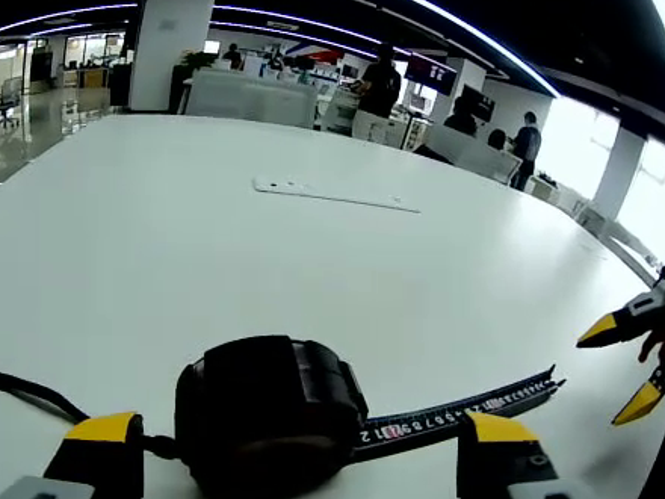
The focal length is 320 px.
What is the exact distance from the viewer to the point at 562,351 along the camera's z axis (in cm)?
31.0

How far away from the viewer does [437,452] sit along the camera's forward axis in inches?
6.90

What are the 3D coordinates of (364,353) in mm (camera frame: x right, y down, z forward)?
(26, 82, 243)

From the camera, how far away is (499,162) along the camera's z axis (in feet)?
5.83

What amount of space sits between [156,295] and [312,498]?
0.20 m

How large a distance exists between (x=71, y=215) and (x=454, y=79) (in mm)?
3689

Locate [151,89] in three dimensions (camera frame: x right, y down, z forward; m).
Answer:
(-2.811, -2.594, 4.002)

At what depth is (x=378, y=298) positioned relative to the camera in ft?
1.02

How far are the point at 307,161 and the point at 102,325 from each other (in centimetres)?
55.5

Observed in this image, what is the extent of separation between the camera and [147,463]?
0.12 metres

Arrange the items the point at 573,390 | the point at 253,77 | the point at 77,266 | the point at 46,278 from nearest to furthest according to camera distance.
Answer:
1. the point at 46,278
2. the point at 77,266
3. the point at 573,390
4. the point at 253,77

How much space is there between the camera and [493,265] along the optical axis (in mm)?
464

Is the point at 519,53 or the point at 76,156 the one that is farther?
the point at 519,53

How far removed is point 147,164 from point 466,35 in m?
5.71

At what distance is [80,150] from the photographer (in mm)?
477

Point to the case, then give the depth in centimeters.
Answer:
[268, 418], 10.1 centimeters

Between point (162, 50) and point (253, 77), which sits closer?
point (253, 77)

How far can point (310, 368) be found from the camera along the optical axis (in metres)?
0.12
